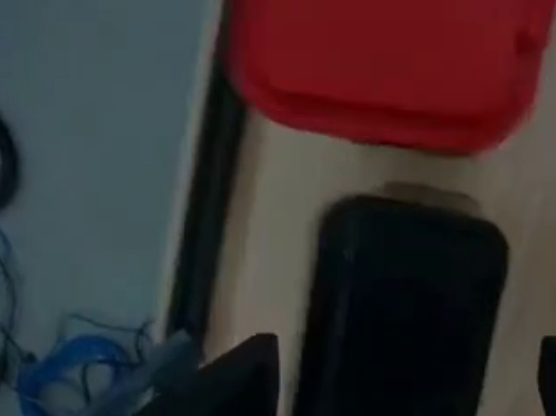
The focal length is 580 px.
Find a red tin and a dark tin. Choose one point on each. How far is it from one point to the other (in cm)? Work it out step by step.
Red tin: at (392, 25), depth ≈ 8.3 cm
Dark tin: at (401, 295), depth ≈ 9.8 cm
Gap in the image plane ≈ 4.0 cm
Depth gap = 9.8 - 8.3 = 1.5 cm
Straight-line distance = √(gap in the image plane² + depth gap²) = √(4.0² + 1.5²) = 4.3 cm
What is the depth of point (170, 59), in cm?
114.5
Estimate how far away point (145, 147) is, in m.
1.18
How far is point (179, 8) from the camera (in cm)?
112.6
